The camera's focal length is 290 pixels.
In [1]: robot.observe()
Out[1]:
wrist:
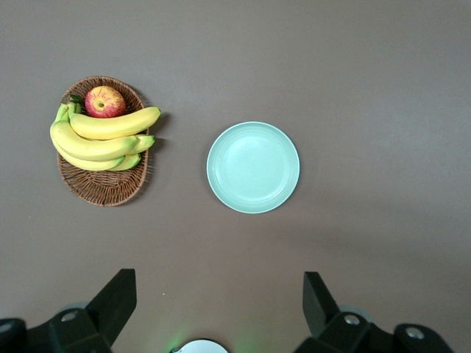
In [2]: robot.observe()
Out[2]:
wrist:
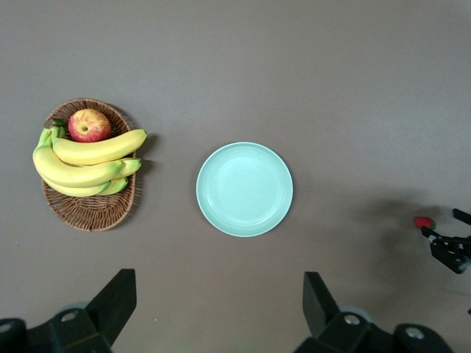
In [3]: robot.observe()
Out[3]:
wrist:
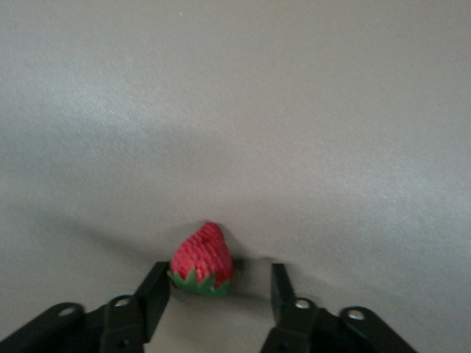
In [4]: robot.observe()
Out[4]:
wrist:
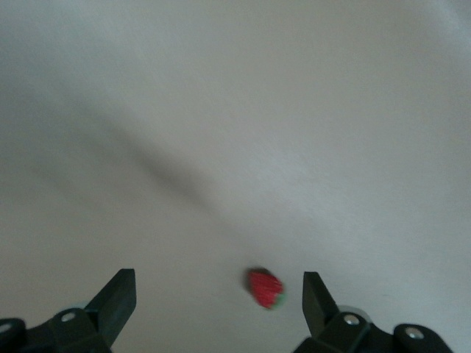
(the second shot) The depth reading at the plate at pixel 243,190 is 24.0in.
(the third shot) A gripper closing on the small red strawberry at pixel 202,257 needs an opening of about 1.2in.
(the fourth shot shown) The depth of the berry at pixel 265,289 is 10.1in.
